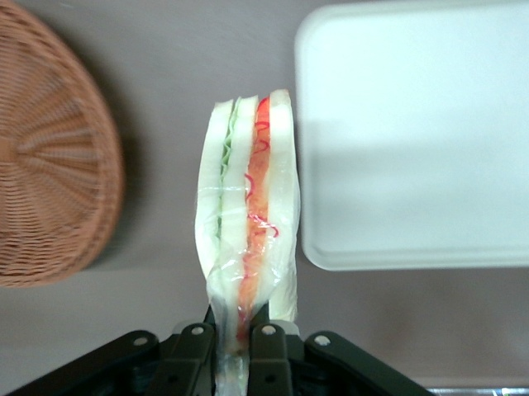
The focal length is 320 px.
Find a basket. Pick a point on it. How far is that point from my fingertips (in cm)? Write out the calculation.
Where the fingertips would meet: at (242, 304), depth: about 16.3 cm
Basket: at (61, 161), depth: about 34.0 cm
Forward = object depth - fingertip depth = 34.0 - 16.3 = 17.7 cm
Right of the fingertips: about -20.7 cm
Down from the fingertips: about -9.6 cm
Straight-line distance = sqrt(forward^2 + right^2 + down^2) = sqrt(17.7^2 + (-20.7)^2 + (-9.6)^2) = 28.9 cm
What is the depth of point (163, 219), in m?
0.37
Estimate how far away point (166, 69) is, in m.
0.32
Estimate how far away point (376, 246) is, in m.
0.36
